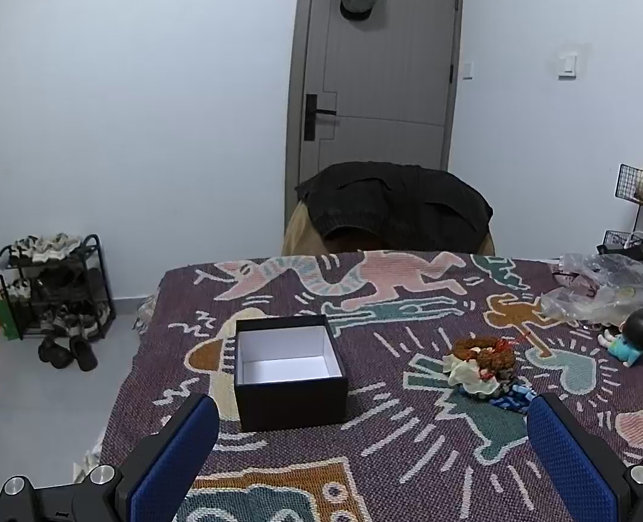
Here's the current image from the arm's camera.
Looking through the camera, the spot at pixel (x=373, y=330) is about 0.50 m away.
Straight-line distance, the spot at pixel (x=252, y=483) to the spot at pixel (x=283, y=162): 1.69 m.
The estimated depth of the spot at pixel (x=218, y=143) from the camera is 1.70 m.
The distance from the camera to the spot at pixel (x=338, y=144) comes out to 1.81 m.
The picture puts the spot at pixel (x=547, y=160) at a depth of 1.18 m.
